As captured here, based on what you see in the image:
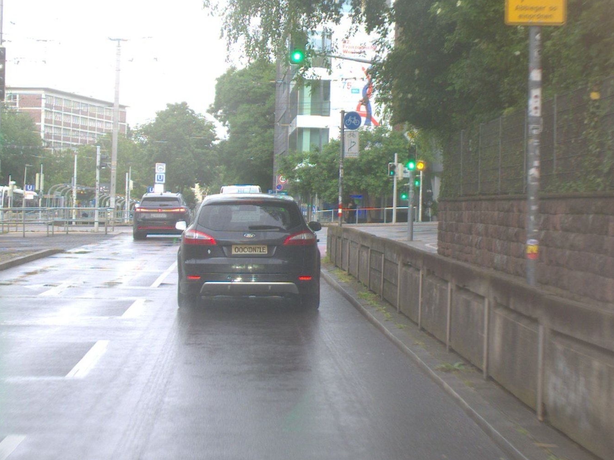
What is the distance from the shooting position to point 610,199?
58.9 feet

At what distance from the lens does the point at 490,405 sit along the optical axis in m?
11.1

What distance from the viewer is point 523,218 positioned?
2456cm

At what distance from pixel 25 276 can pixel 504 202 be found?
8.66 m

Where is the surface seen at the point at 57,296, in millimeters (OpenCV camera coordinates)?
(-3667, 969, 23068)

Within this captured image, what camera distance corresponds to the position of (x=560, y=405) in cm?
954

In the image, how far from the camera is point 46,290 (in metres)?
24.0

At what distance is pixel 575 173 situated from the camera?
20555 millimetres

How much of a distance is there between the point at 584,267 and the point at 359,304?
160 inches

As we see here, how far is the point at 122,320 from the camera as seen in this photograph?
62.1 ft

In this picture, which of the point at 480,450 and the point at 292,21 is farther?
the point at 292,21

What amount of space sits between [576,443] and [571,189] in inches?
473

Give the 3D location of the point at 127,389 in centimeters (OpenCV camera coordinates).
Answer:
(-142, 124, 1239)

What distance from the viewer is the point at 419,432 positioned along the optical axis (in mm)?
10248

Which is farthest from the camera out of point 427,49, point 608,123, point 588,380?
point 427,49

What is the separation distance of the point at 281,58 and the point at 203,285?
13.8 meters

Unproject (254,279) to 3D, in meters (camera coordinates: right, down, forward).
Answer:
(-0.62, 0.59, 18.80)

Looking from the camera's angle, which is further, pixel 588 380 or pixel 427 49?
pixel 427 49

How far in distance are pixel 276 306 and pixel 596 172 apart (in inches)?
164

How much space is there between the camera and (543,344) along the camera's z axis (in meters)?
10.2

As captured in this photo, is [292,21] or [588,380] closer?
[588,380]

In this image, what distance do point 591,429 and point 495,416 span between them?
1.97 metres

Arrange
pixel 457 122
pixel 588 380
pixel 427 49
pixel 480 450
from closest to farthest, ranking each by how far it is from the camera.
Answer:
1. pixel 588 380
2. pixel 480 450
3. pixel 427 49
4. pixel 457 122
